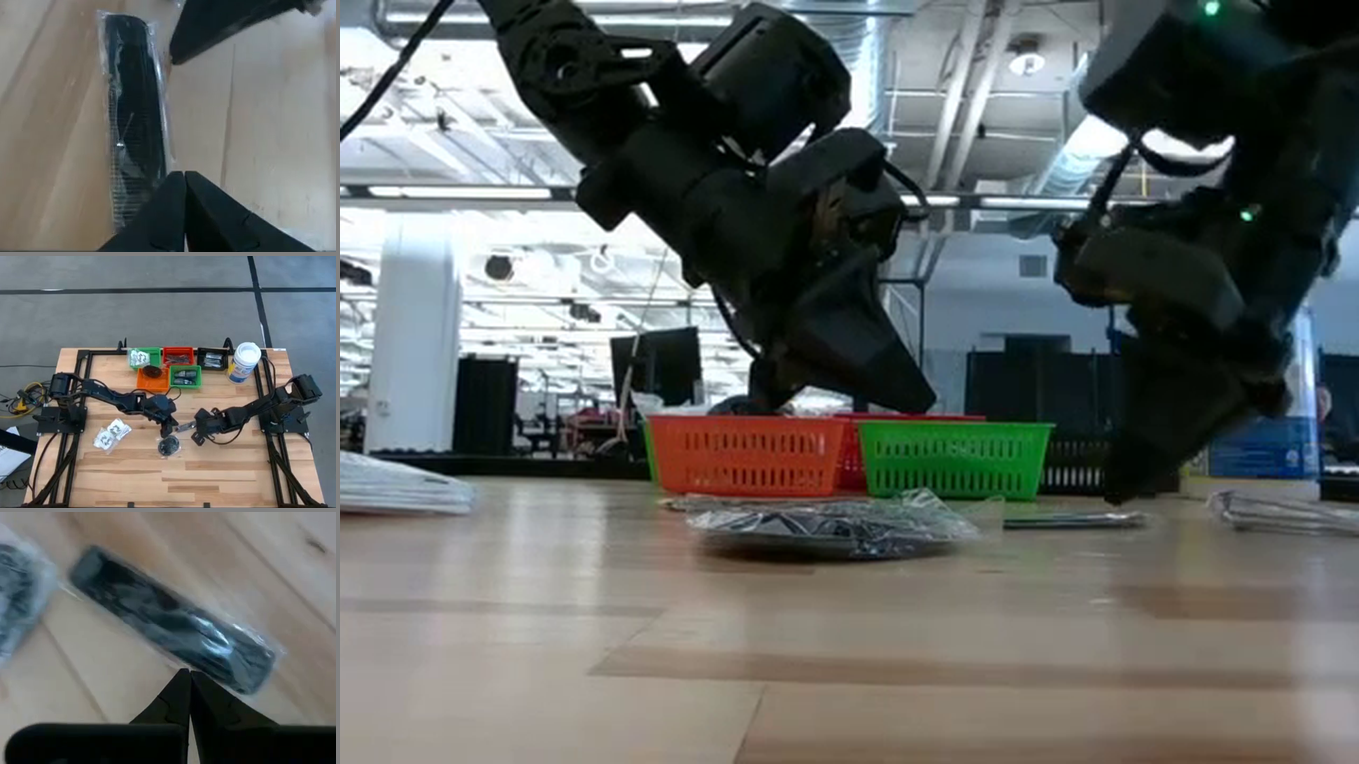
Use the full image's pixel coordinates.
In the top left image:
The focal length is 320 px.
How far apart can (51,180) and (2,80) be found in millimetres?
52

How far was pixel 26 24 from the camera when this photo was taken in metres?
0.165

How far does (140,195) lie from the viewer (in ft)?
0.519

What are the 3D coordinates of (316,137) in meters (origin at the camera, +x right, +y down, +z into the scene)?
(0.109, 0.008, 0.238)

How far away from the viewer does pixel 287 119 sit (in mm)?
230

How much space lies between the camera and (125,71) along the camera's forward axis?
182mm

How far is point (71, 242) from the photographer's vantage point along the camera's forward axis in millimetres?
136

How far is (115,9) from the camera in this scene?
0.195 meters

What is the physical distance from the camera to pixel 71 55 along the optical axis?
0.559 feet

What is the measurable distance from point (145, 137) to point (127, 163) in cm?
1.9

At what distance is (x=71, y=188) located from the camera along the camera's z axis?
14.5 centimetres

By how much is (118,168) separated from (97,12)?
0.311 ft

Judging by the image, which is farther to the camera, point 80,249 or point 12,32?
point 12,32

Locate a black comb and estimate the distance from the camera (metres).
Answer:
(135, 106), 0.176 metres

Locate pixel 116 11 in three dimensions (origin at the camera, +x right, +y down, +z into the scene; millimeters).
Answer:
(-32, -70, 195)

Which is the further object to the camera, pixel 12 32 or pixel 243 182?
pixel 243 182

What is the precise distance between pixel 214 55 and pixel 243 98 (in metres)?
0.035

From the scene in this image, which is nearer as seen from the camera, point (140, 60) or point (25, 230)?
point (25, 230)
